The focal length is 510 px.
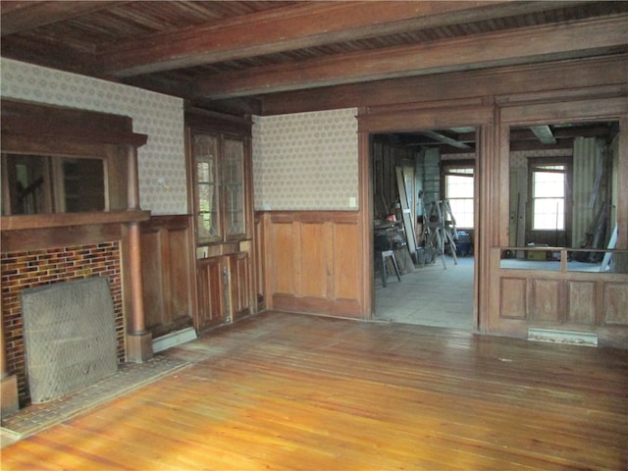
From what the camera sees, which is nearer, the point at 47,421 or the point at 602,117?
the point at 47,421

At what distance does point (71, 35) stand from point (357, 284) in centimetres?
394

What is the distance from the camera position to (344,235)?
6.23 meters

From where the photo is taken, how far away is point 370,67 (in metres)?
4.66

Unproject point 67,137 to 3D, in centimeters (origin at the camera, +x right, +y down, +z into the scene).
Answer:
(-196, -78, 403)

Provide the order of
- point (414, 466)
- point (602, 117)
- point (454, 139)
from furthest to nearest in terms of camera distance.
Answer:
1. point (454, 139)
2. point (602, 117)
3. point (414, 466)

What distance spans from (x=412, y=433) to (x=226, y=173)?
12.6ft

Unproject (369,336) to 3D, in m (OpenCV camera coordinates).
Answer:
(0.60, 1.08, 5.44)

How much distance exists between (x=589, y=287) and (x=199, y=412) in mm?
3855

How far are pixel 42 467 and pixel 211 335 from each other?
2700 millimetres

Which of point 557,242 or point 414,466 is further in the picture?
point 557,242

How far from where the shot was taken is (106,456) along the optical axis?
9.93 feet

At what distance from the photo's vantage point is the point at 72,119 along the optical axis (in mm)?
4113

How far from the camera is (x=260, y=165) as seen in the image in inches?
261

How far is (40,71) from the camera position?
13.0 ft

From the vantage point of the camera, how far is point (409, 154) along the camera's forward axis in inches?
452

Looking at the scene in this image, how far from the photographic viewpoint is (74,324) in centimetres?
406

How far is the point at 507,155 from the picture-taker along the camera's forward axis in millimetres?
5238

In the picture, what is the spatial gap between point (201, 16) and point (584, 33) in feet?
9.75

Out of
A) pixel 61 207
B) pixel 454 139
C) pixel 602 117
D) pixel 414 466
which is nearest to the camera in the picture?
pixel 414 466

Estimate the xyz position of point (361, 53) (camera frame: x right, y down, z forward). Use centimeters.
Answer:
(44, -168, 467)

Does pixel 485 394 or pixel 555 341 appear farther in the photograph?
pixel 555 341

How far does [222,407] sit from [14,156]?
2.41 meters
